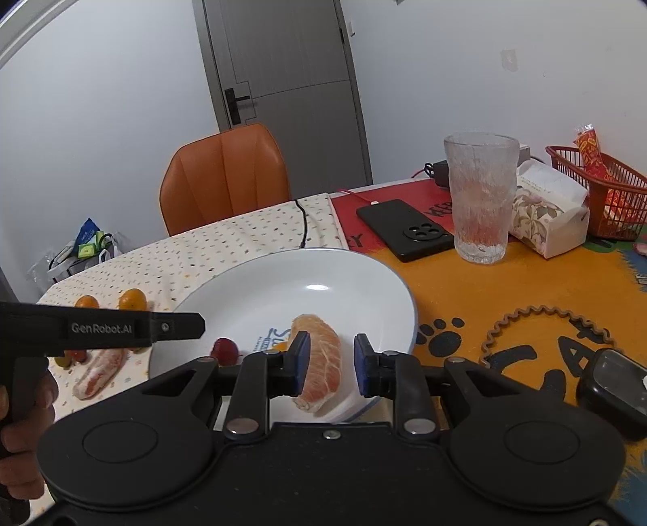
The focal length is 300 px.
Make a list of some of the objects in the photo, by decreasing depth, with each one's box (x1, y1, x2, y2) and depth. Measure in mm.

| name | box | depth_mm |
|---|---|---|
| orange leather chair | [160, 123, 290, 235] | 973 |
| black smartphone | [356, 199, 454, 262] | 349 |
| small orange fruit | [75, 295, 99, 309] | 319 |
| small orange fruit | [118, 288, 148, 311] | 309 |
| white enamel plate | [149, 248, 417, 423] | 285 |
| floral tissue pack | [510, 159, 589, 259] | 255 |
| clear textured glass | [444, 132, 520, 264] | 240 |
| brown coiled strap | [480, 305, 623, 367] | 217 |
| red grape | [210, 338, 239, 366] | 216 |

